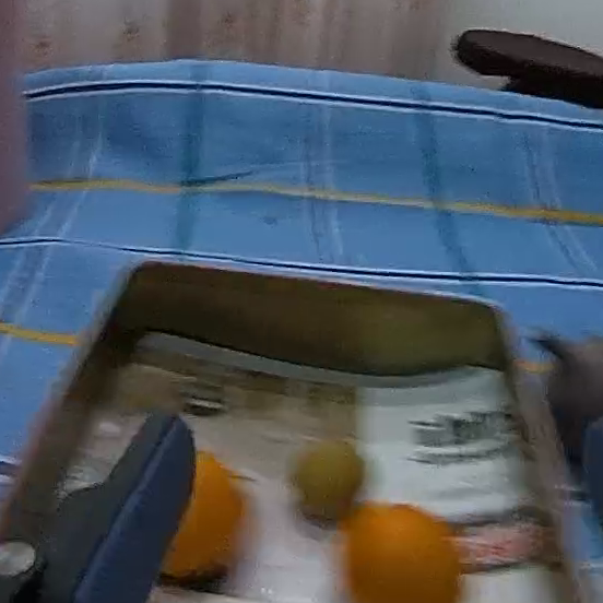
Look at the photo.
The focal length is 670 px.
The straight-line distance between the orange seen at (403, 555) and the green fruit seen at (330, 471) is 4.5 cm.
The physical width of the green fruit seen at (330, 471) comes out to 2.3 cm.
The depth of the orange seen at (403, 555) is 16.6 cm.
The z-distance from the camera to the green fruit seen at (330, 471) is 20.3 cm.
